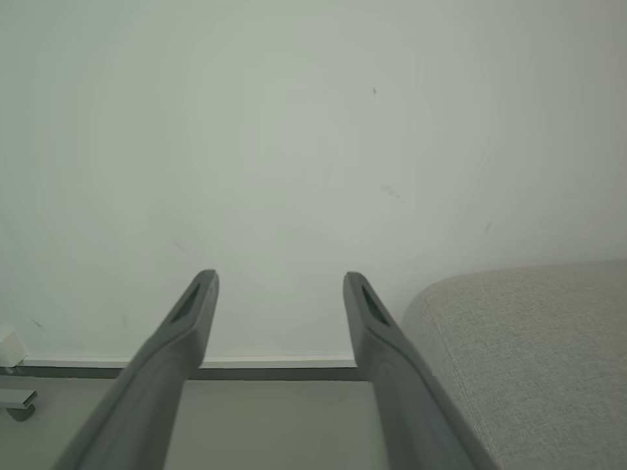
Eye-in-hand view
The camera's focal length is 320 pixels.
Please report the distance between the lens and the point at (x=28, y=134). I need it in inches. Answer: I'd say 22.9 inches.
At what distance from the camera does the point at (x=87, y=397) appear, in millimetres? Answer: 737 millimetres, roughly.
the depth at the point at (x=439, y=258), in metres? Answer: Maybe 0.614 metres.
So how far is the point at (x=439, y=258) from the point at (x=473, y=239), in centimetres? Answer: Roughly 6.6 centimetres.
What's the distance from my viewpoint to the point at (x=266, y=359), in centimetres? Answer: The depth is 73.6 centimetres.
